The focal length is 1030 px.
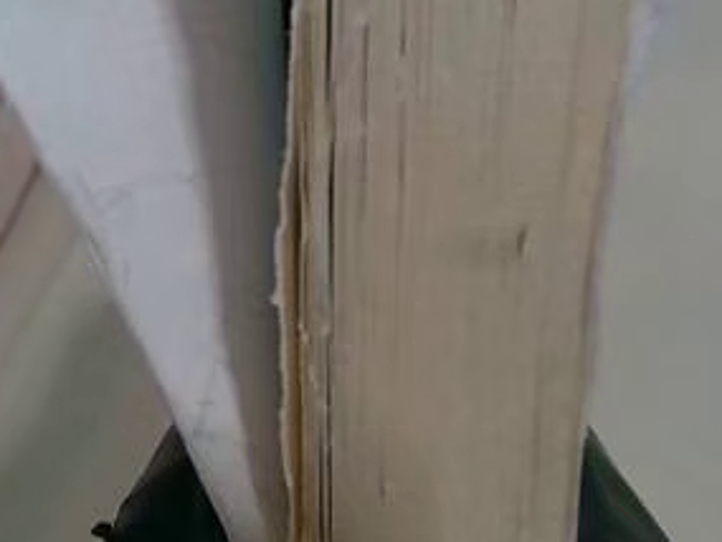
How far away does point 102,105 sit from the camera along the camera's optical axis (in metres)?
0.064

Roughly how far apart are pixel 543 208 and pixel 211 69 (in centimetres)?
2.3

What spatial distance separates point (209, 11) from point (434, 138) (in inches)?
0.68

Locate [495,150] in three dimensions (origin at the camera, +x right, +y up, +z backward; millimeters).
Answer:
(8, 7, -62)

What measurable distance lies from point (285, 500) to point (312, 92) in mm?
26

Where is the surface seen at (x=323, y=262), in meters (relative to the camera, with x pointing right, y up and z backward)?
(-0.002, 0.001, -0.063)

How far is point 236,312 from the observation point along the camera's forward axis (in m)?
0.066

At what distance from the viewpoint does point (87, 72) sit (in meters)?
0.064

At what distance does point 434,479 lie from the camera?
0.212ft

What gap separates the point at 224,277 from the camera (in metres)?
0.066

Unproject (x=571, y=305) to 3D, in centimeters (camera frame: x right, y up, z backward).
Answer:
(1.2, -0.2, -6.4)

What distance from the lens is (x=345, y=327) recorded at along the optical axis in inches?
2.50

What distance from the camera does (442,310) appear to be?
0.207 ft

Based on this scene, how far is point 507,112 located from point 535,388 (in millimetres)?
17

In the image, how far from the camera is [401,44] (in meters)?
0.061

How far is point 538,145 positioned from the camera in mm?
62

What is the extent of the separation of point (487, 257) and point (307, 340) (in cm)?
1.2

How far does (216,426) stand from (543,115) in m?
0.028
